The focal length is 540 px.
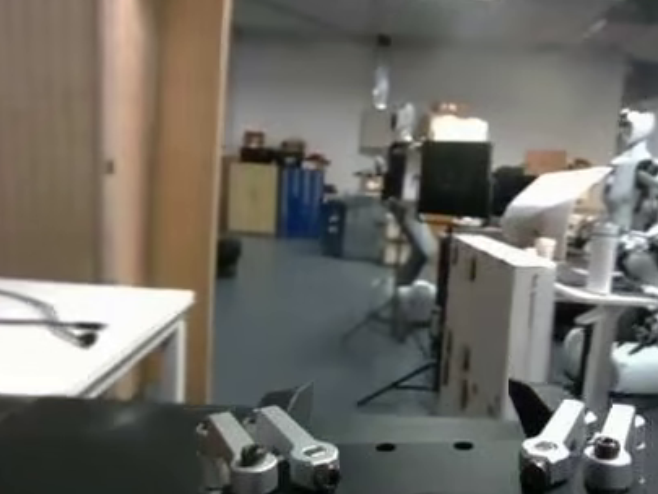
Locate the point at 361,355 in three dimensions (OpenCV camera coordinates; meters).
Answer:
(0.203, 0.653, 3.210)

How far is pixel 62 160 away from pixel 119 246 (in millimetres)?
336

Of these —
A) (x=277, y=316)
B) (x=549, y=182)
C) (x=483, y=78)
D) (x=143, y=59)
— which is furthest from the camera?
(x=483, y=78)

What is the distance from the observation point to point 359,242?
6504 millimetres

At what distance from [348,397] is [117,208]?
1.353 m

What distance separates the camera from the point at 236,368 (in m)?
2.937

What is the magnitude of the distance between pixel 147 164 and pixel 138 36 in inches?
19.07

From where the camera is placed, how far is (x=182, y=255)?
2218mm

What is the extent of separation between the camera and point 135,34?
1993mm

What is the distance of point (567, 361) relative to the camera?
290.4cm

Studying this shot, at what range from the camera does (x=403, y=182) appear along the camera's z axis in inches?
128.32

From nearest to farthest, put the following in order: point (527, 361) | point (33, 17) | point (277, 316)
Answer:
1. point (527, 361)
2. point (33, 17)
3. point (277, 316)

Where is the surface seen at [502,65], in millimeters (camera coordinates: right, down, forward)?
(2297, -2385, 6880)

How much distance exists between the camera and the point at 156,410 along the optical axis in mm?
636

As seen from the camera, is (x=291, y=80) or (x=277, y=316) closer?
(x=277, y=316)

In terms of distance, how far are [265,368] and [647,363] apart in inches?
81.09

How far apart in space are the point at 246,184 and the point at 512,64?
4.038m

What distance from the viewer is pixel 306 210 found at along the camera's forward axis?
7.777 meters

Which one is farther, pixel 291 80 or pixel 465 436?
pixel 291 80

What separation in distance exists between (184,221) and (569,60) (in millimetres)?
6218

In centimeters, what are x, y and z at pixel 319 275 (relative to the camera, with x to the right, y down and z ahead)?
(-8.2, 29.1, 547.1)

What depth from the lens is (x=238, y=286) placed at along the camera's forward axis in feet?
15.758

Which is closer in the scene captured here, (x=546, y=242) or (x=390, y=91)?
(x=546, y=242)
